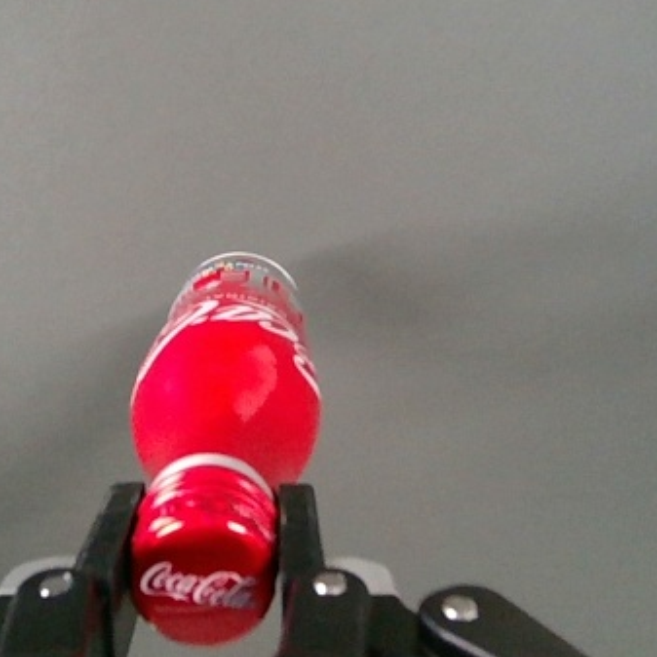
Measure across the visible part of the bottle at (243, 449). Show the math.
Real size ≈ 4.2 cm
Edge pixels: (137, 449), (310, 449)
Size in pixels = 310 − 137 = 173 px
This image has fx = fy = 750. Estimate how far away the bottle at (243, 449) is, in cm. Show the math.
Depth = focal length × real size ÷ size in pixels = 750 × 4.2 ÷ 173 = 18.2 cm
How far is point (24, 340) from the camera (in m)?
0.411
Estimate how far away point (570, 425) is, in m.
0.436
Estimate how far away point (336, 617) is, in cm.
10.1
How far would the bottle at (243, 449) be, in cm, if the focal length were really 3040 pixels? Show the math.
Depth = focal length × real size ÷ size in pixels = 3040 × 4.2 ÷ 173 = 73.8 cm
